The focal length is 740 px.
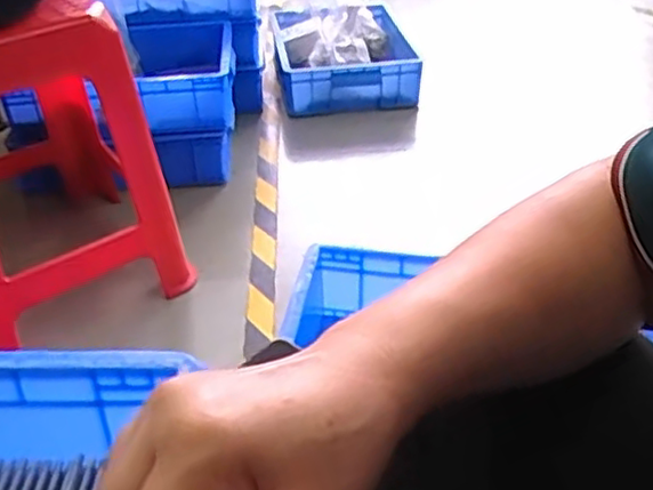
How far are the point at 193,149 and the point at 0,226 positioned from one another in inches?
14.01

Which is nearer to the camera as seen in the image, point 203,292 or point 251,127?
point 203,292

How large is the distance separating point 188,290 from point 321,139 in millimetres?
531

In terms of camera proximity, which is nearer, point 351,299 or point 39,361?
point 39,361

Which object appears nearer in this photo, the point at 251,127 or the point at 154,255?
the point at 154,255

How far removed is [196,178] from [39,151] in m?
0.287

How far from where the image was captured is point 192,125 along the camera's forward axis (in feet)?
4.298

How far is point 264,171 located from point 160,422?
3.985 ft

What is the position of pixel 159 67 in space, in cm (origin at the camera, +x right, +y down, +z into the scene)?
(-33.0, -34.8, 144.8)

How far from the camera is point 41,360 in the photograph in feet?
1.434

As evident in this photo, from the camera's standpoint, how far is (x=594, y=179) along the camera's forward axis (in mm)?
382

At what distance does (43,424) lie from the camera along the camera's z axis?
1.493 feet

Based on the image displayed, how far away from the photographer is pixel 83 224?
1.328 metres

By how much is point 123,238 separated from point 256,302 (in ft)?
0.727

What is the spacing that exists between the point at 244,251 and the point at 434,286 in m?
0.925

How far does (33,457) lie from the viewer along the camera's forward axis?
18.45 inches

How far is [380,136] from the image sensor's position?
158.2 cm

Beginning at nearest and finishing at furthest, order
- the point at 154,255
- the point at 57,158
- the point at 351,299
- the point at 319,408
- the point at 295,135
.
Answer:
the point at 319,408 → the point at 351,299 → the point at 154,255 → the point at 57,158 → the point at 295,135

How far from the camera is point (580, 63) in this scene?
220.4cm

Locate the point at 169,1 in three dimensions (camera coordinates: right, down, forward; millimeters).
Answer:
(-311, -481, 1457)

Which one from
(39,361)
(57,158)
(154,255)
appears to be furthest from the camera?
(57,158)

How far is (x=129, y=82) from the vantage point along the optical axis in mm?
996

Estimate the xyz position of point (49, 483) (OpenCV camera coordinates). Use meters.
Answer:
(-0.173, 0.149, 0.457)
